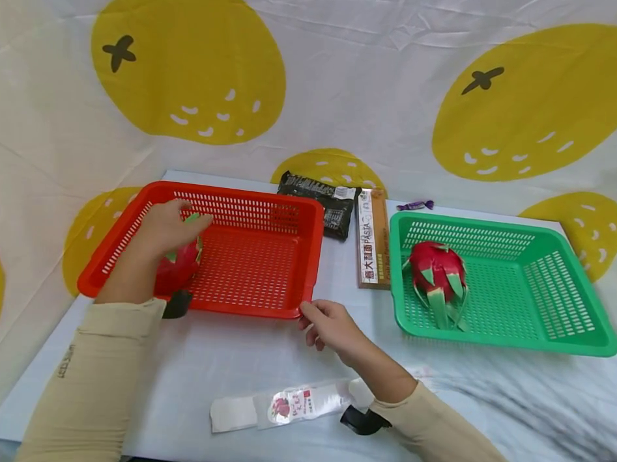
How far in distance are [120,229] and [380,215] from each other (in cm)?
50.5

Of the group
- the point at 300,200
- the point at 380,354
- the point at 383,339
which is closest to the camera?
the point at 380,354

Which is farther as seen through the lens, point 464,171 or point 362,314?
point 464,171

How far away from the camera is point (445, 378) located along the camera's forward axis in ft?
1.612

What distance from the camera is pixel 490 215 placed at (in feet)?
2.423

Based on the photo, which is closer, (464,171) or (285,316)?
(285,316)

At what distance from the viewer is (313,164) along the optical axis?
72.9cm

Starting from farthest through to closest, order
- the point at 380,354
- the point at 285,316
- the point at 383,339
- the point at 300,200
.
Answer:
the point at 300,200 > the point at 383,339 > the point at 285,316 > the point at 380,354

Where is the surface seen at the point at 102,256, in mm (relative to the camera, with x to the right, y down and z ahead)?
(-326, 45, 498)

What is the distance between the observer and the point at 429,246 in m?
0.558

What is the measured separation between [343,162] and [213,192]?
0.987 feet

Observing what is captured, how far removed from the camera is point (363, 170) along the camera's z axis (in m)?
0.703

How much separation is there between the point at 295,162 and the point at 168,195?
0.292 meters

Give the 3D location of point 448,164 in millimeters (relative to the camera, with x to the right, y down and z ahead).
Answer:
(305, -160, 640)

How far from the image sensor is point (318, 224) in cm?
55.8

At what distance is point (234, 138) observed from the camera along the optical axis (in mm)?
684

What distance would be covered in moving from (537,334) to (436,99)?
0.523m

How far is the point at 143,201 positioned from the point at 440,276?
1.825ft

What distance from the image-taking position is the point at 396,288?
1.590ft

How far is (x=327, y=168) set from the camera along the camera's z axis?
0.730 metres

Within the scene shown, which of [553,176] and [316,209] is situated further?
[553,176]

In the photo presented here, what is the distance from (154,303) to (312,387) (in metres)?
0.286

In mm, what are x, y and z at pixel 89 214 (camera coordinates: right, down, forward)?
(-390, -32, 561)
